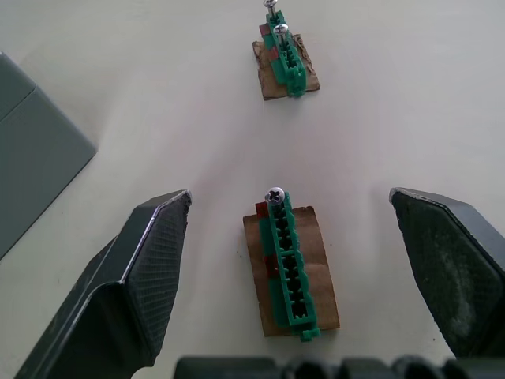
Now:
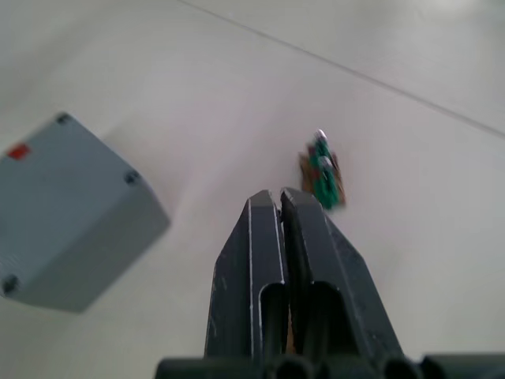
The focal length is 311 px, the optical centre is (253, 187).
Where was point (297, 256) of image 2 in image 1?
on the gripper
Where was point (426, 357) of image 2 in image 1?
on the gripper
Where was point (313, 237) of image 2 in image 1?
on the gripper
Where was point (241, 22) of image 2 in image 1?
out of view
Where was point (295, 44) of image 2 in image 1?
out of view
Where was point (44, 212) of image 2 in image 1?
out of view
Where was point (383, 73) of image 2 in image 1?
out of view
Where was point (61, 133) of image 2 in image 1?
out of view
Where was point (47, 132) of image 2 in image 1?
out of view
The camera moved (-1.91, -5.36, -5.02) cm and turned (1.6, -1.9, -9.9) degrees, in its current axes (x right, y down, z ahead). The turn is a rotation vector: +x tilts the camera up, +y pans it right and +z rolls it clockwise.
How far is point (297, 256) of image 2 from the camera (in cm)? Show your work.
Same point in image 1: it moves with the camera, so can't triangulate
Estimated depth ≈ 6.7 cm
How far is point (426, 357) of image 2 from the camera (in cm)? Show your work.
Same point in image 1: it moves with the camera, so can't triangulate
Estimated depth ≈ 5.3 cm
